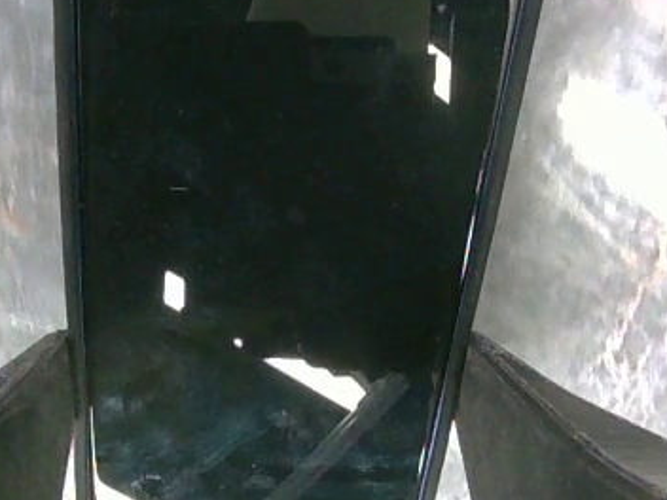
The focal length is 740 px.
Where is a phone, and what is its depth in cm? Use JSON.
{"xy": [296, 10], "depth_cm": 11.7}
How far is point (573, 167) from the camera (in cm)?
13.4
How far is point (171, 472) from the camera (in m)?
0.150
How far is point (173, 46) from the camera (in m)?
0.120
